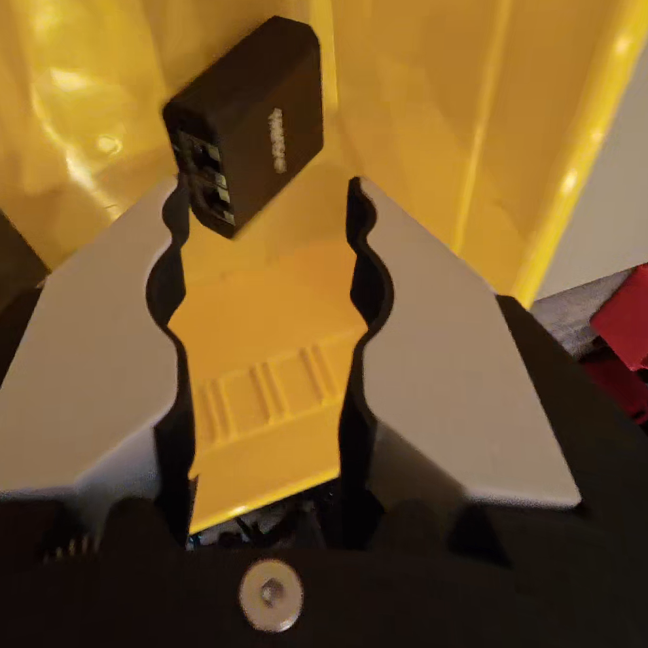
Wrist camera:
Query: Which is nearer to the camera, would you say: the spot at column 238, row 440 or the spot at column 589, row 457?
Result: spot at column 589, row 457
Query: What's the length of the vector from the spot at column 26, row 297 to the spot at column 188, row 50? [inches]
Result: 4
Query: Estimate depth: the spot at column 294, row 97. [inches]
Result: 6
